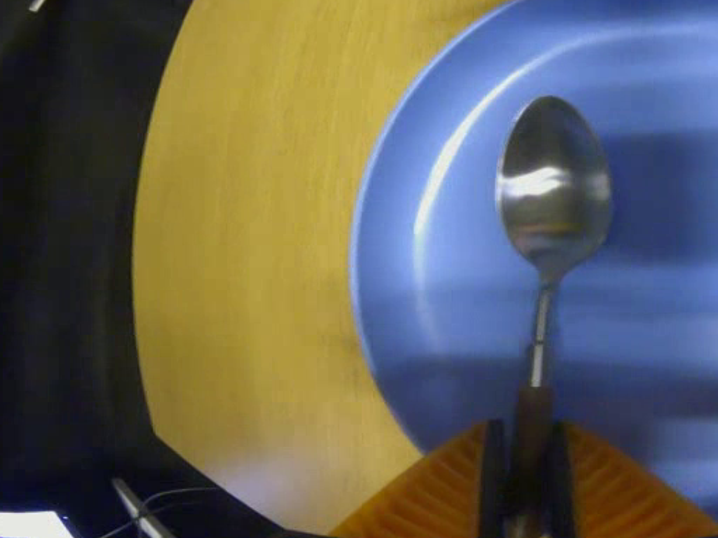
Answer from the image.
- closer to viewer pixel x=428, y=252 vs pixel x=658, y=280: pixel x=658, y=280
- range to the metal spoon at x=553, y=192: 0.126 m
- pixel x=505, y=65 z-depth: 0.141 m
